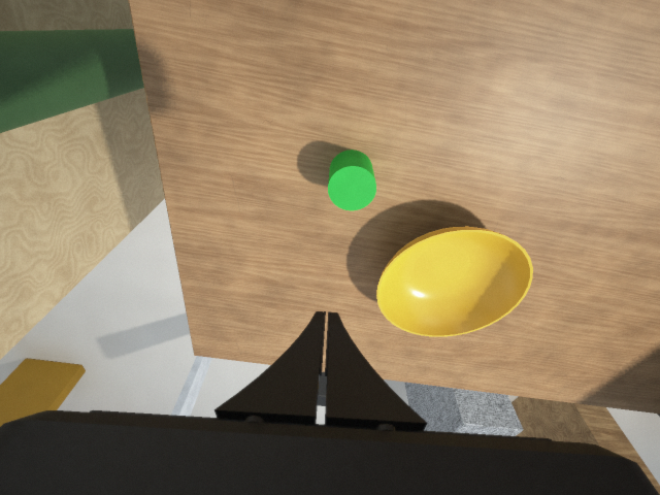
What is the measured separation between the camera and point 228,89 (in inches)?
10.75

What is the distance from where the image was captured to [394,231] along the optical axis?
0.363m

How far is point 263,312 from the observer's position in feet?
1.523

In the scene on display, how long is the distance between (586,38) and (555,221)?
0.605 ft

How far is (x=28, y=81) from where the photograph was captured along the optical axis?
31.5 cm

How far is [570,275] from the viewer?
397 millimetres

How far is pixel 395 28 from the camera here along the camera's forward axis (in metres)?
0.242

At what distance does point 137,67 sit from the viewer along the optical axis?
0.484m

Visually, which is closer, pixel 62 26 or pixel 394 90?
pixel 394 90

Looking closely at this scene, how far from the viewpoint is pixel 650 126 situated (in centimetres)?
28.1

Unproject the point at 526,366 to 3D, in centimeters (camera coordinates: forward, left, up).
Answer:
(53.0, -35.6, -21.6)

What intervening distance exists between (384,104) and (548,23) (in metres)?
0.139

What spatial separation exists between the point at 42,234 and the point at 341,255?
55.8 cm

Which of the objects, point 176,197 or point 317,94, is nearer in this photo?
point 317,94

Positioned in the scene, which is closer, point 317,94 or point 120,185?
point 317,94

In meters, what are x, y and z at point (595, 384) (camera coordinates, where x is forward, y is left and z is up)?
(0.558, -0.506, -0.261)

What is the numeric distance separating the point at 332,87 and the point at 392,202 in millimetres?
137
